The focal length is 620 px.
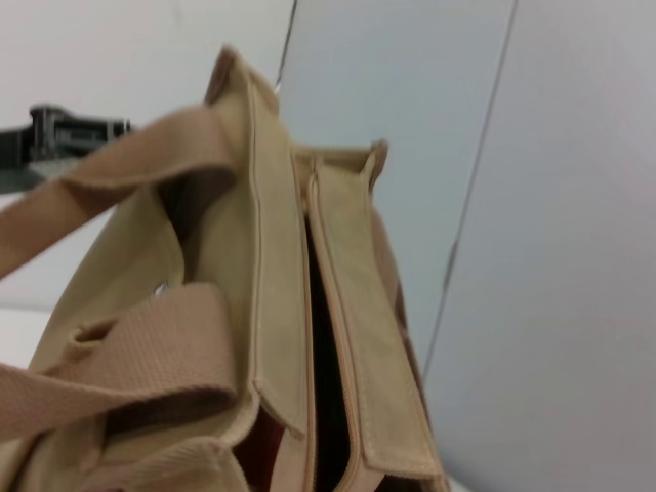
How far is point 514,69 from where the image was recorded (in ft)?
1.987

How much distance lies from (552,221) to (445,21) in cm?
26.7

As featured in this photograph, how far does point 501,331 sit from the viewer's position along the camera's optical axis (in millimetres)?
586

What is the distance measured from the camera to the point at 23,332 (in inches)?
28.41

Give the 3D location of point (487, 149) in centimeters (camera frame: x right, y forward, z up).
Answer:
(15.2, 62.0, 9.8)

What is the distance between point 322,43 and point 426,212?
31.9cm

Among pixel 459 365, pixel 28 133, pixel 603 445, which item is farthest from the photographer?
pixel 459 365

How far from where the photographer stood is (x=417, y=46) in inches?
27.89

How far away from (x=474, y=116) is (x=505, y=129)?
4.3 cm

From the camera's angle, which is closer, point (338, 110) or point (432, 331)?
point (432, 331)

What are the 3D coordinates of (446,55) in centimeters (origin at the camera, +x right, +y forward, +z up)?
(12.0, 67.4, 20.7)

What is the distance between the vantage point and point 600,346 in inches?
20.21

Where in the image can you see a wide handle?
[123,360]

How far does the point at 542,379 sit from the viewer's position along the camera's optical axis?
0.550m

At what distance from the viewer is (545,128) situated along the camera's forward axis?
0.572m

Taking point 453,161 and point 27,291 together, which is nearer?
point 453,161

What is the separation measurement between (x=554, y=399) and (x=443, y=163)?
262mm

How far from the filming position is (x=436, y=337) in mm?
645
